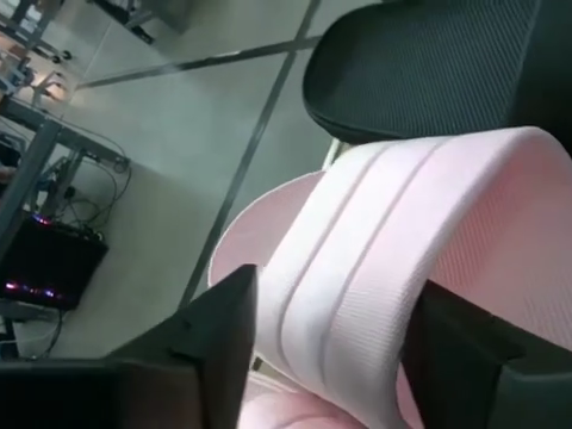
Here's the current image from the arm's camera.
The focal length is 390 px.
Work out which of the point at (248, 66) and the point at (315, 84) is closer to the camera. -> point at (315, 84)
How much distance separates the camera from the point at (230, 148)? (Unit: metres) Just the number. -> 2.03
For this photo, is the point at (99, 57) or the point at (156, 68) closer to the camera? -> point at (156, 68)
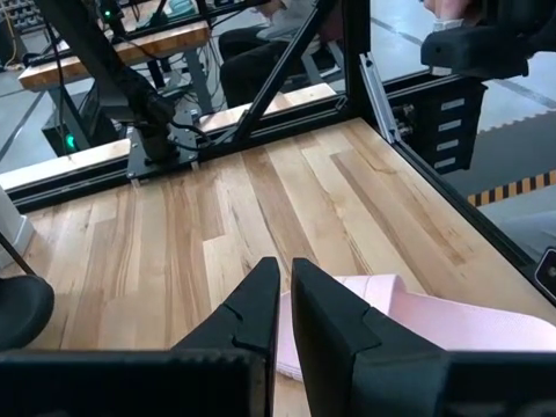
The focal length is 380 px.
Work out which of the point at (553, 131) and the point at (503, 240) is closer to the camera. -> point at (503, 240)
How much distance separates the camera from the point at (233, 307)? (Unit: metres) Just the number. -> 0.07
For this photo, is the point at (505, 324) or the point at (330, 160) closer to the camera? -> point at (505, 324)
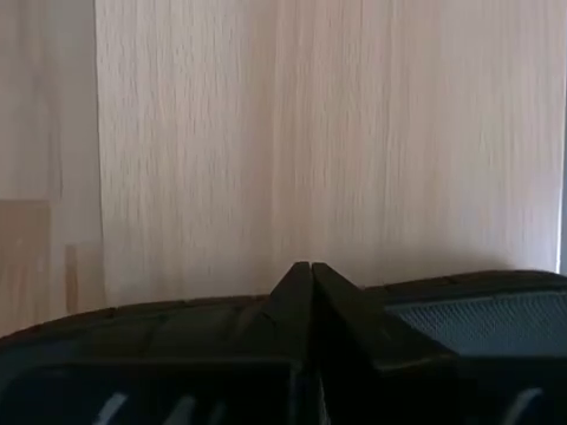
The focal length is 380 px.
Work out which of the point at (110, 156) and the point at (13, 217) is closer to the camera. -> point at (110, 156)
How much distance separates the camera from the point at (19, 216)? (Unit: metres) Just the number. -> 0.17
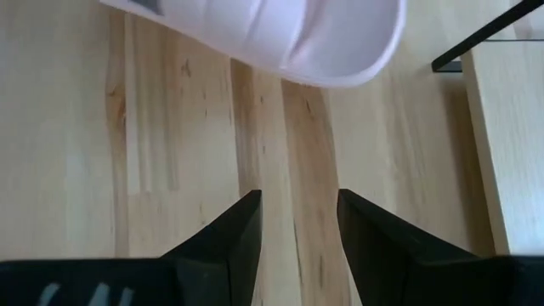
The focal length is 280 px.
Work out which of the point at (19, 167) and the point at (424, 19) is closer to the camera. -> point at (19, 167)
How much distance separates the camera from the point at (337, 229)? (Unit: metres) Just the number. -> 0.24
